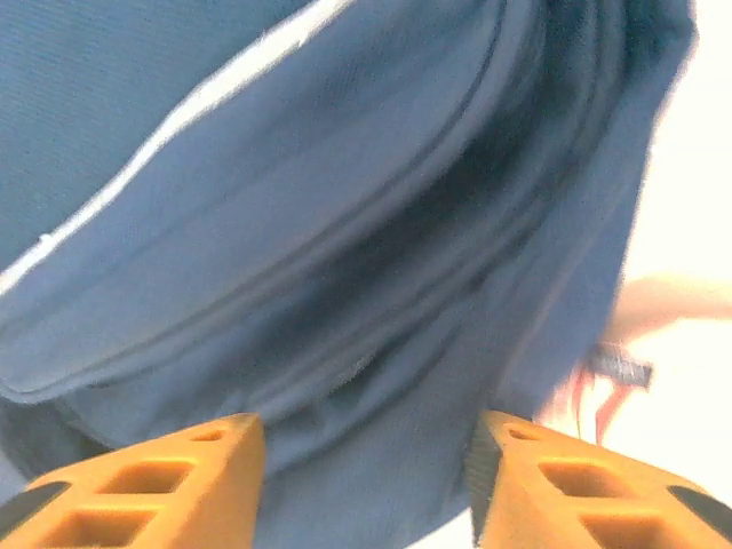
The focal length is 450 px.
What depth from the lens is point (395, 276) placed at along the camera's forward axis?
0.136 m

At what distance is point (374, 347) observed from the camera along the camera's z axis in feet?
0.460

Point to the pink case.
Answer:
(675, 303)

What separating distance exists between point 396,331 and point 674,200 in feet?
0.404

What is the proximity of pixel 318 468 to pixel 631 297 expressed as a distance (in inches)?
5.46

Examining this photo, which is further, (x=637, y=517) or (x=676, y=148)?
(x=676, y=148)

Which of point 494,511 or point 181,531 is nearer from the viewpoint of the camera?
point 181,531

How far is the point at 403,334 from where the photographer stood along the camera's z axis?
139 millimetres

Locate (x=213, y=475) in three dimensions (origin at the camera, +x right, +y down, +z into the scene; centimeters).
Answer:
(-2.3, 3.1, 6.7)

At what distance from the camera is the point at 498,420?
0.282 ft

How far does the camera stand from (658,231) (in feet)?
0.574

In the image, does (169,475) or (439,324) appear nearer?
(169,475)

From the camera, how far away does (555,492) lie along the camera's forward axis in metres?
0.062

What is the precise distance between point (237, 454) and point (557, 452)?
5.4cm

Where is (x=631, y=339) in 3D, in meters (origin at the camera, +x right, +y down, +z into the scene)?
(0.110, 0.028, 0.183)

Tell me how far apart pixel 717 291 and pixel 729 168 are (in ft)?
0.151

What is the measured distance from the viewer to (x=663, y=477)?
0.216ft

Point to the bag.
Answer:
(286, 229)

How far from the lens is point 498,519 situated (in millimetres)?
75
